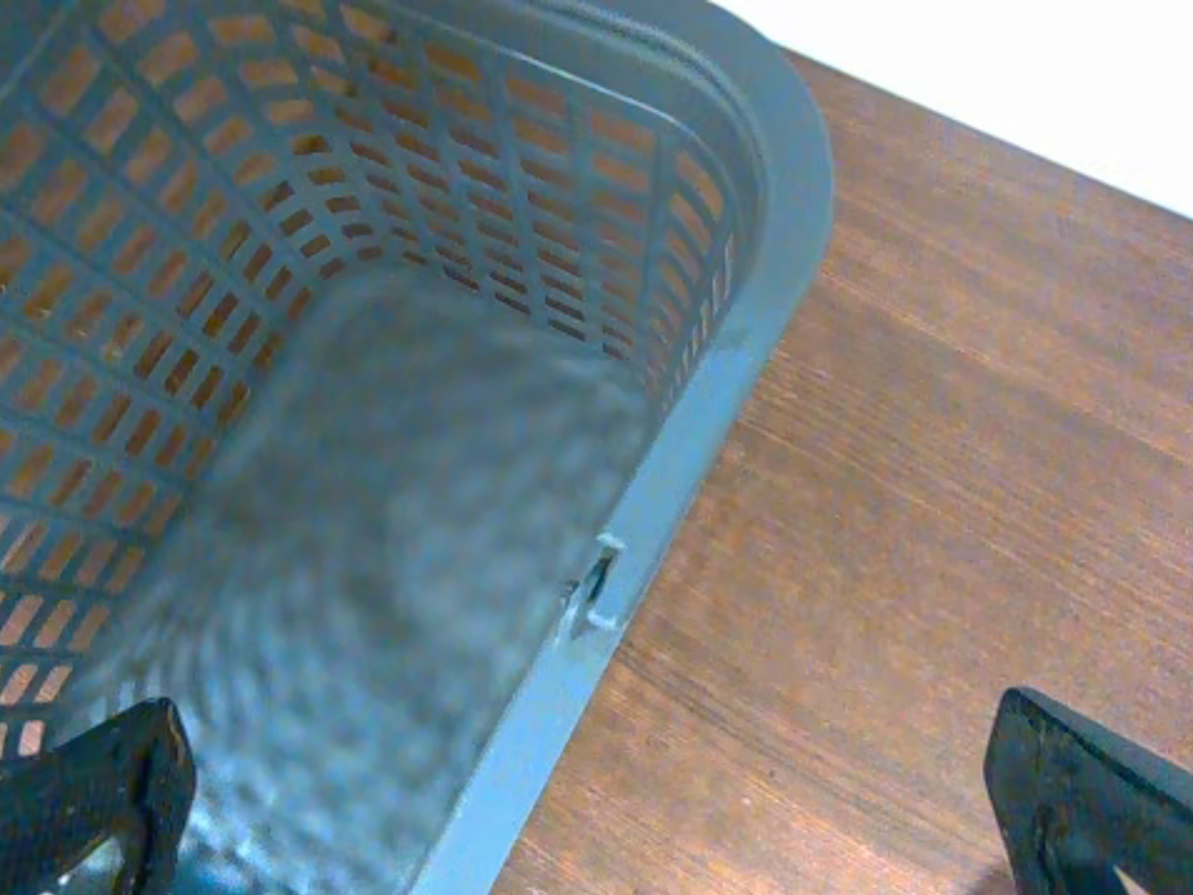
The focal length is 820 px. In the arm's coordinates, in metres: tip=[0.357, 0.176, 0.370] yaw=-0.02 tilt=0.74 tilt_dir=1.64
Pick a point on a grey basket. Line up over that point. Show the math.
Grey basket: pixel (446, 216)
Where the gripper would land: (646, 695)
Gap right in the image ≈ -0.099 m
Gap up in the image ≈ 0.237 m
Image right, in the arm's axes = (cos(yaw), sin(yaw)) = (cos(-0.02), sin(-0.02)) = (1.000, -0.020)
Image up, in the arm's axes = (-sin(yaw), cos(yaw)) = (0.020, 1.000)
Move = gap right × image right + gap up × image up = -0.099 × (1.000, -0.020) + 0.237 × (0.020, 1.000) = (-0.094, 0.239) m
Target = tip + move = (0.357, 0.176) + (-0.094, 0.239) = (0.263, 0.415) m
Length of the move = √((-0.094)² + 0.239²) = 0.257 m
Lined up to begin with (within 0.02 m)? 0.257 ≥ 0.02, so no
